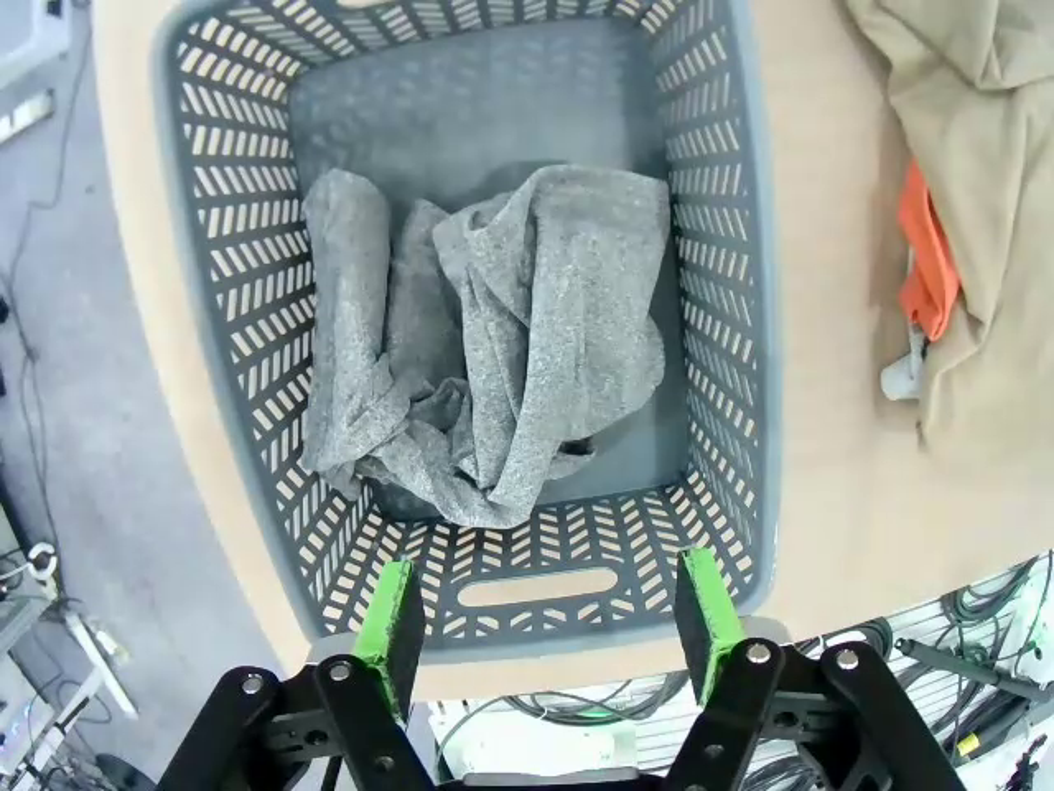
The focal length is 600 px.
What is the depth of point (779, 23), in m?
0.273
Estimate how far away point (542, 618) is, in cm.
27.7
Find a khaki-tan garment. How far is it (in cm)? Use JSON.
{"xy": [972, 61], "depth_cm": 21.4}
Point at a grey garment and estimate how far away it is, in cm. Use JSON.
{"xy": [466, 424], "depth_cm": 28.5}
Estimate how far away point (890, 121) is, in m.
0.290
